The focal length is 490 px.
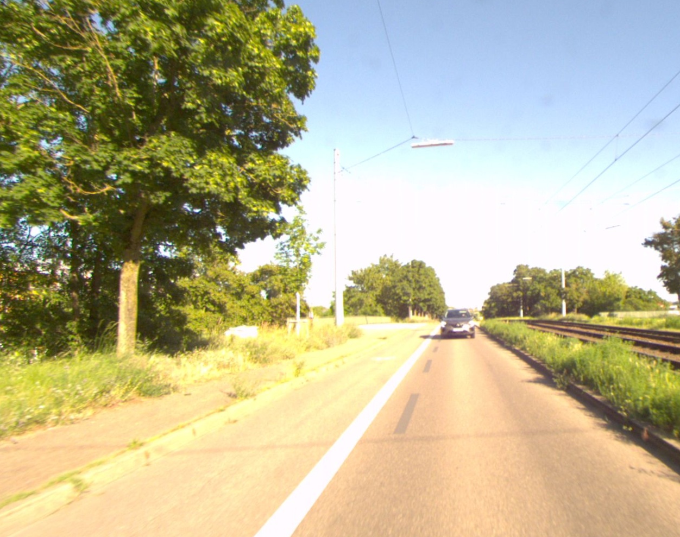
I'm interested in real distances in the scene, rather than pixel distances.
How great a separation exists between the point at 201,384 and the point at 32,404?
3.14 metres

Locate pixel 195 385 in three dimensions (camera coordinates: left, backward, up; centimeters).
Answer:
(290, -1122, -251)

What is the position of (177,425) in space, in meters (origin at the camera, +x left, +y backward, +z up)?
(2.26, -7.78, -2.32)

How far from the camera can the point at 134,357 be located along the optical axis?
1092cm

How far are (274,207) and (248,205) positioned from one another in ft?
3.22

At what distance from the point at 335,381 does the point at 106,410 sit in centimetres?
503

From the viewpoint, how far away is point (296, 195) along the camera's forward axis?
11302 millimetres

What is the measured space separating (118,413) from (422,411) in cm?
497

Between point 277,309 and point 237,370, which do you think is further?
point 277,309

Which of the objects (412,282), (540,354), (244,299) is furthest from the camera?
(412,282)

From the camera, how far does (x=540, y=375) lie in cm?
1088

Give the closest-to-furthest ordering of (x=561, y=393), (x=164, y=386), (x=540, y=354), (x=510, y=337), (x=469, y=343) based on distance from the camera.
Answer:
(x=561, y=393)
(x=164, y=386)
(x=540, y=354)
(x=510, y=337)
(x=469, y=343)

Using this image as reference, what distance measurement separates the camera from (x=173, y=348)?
19488 mm

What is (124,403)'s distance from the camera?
925 cm

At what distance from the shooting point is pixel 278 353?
15.8m

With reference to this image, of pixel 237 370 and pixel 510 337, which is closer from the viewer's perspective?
pixel 237 370

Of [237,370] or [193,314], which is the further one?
[193,314]

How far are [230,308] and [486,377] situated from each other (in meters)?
19.9

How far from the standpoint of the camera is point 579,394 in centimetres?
766

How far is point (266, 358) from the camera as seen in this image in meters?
14.5

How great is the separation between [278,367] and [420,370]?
4218 mm

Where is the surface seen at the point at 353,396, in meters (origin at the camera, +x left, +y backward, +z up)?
(-0.33, -9.85, -2.55)

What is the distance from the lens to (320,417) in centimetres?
807
